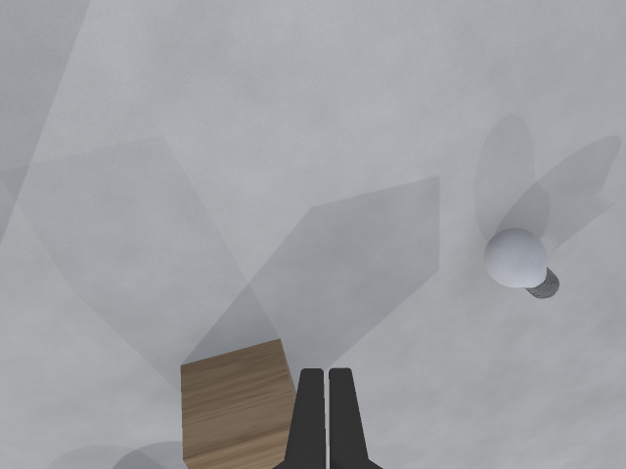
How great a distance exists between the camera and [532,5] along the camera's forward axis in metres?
0.21

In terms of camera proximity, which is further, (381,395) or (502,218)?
(381,395)

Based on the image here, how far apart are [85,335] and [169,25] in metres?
0.16

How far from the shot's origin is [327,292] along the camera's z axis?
0.29 meters

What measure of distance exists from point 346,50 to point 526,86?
3.39 inches

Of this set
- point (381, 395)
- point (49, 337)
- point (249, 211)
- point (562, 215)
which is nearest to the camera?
point (249, 211)

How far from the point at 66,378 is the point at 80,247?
0.09 meters

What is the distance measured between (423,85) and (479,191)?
0.231 feet

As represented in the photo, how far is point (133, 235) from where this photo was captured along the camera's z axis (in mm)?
243

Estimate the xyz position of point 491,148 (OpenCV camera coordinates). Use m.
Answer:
(0.085, -0.041, 0.254)

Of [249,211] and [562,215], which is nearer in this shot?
[249,211]

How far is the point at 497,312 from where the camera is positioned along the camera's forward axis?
333 millimetres

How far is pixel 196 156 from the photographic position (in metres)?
0.23

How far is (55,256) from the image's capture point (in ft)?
0.79

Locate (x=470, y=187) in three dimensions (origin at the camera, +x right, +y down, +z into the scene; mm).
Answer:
(78, -24, 266)

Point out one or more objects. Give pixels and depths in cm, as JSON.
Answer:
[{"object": "cube", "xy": [237, 408], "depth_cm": 27.4}, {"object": "bulb", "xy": [520, 263], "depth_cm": 26.6}]

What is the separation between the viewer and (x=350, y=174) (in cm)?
24.7

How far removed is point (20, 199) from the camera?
221 mm
